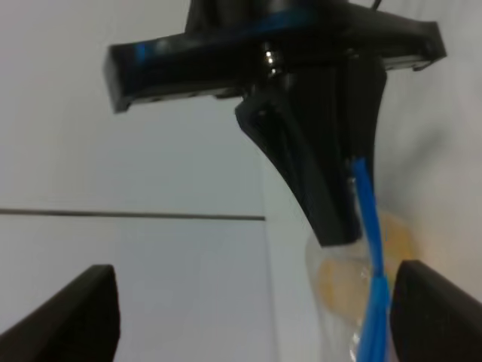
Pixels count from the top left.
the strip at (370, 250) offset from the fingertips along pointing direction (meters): 0.089
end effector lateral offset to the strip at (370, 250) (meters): right: 0.058
